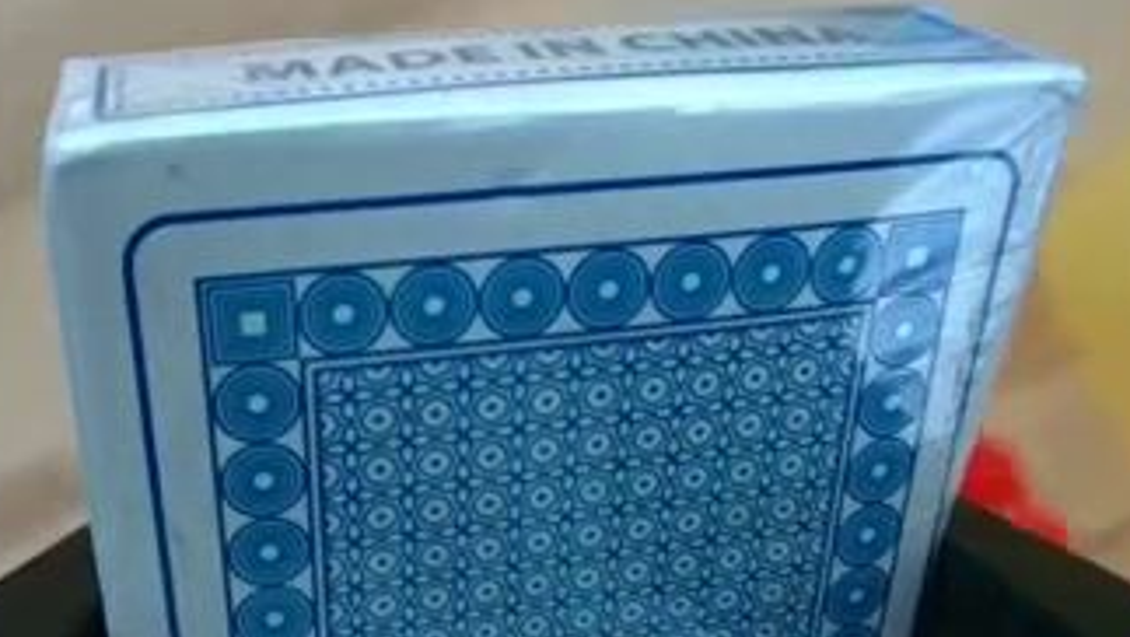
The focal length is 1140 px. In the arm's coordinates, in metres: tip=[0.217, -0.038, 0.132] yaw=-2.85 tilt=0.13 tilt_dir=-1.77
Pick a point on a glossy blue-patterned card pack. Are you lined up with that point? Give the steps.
Glossy blue-patterned card pack: pixel (554, 477)
Where the gripper would land: (510, 527)
Gap right in the image ≈ -0.001 m
Gap up in the image ≈ 0.016 m
Image right, in the arm's axes = (cos(yaw), sin(yaw)) = (cos(-2.85), sin(-2.85)) = (-0.958, -0.287)
Image up, in the arm's axes = (-sin(yaw), cos(yaw)) = (0.287, -0.958)
Move = gap right · image right + gap up · image up = -0.001 · (-0.958, -0.287) + 0.016 · (0.287, -0.958) = (0.006, -0.015) m
Target = tip + move = (0.217, -0.038) + (0.006, -0.015) = (0.223, -0.053) m
Length of the move = √(0.006² + (-0.015)²) = 0.016 m
Lined up (within 0.02 m)? 0.016 < 0.02, so yes
